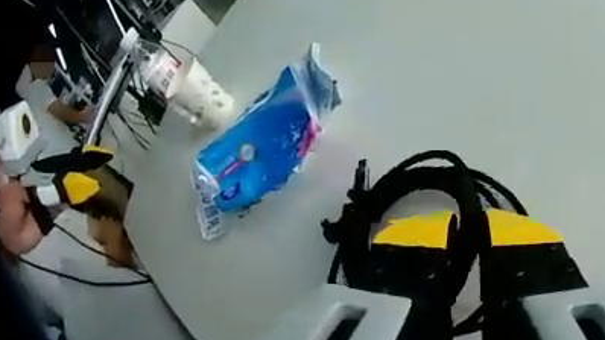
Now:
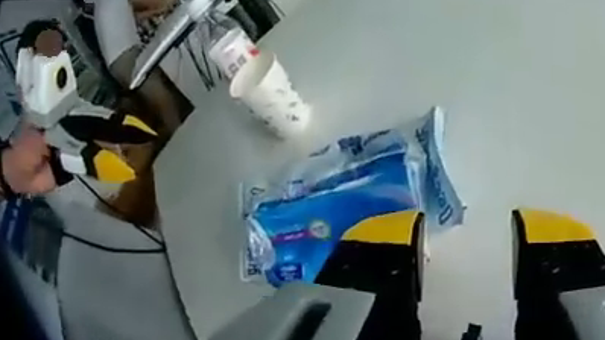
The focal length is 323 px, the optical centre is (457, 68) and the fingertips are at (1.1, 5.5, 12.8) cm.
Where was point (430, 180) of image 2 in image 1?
[315, 85]
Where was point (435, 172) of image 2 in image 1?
[316, 76]
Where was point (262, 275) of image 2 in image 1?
[219, 222]
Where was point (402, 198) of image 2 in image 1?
[294, 95]
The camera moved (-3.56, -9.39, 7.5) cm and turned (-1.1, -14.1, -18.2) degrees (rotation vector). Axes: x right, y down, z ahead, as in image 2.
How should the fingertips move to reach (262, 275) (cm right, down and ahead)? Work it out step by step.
Same point in image 1: (219, 222)
Lens distortion: too large to triangulate
Depth ≈ 18.0 cm
Right of the camera ≈ -15.5 cm
Down from the camera ≈ 16.4 cm
From the fingertips = (right, down, depth) - fingertips = (-15.5, 16.4, 18.0) - (1.1, 5.5, 12.8) = (-16.6, 10.9, 5.2) cm
Between the fingers? no
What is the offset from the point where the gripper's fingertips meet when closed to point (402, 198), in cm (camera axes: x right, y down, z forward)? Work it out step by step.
Same point in image 1: (294, 95)
Lens distortion: too large to triangulate
Depth ≈ 18.3 cm
Right of the camera ≈ -3.4 cm
Down from the camera ≈ 7.9 cm
From the fingertips = (right, down, depth) - fingertips = (-3.4, 7.9, 18.3) - (1.1, 5.5, 12.8) = (-4.5, 2.4, 5.5) cm
Between the fingers? no
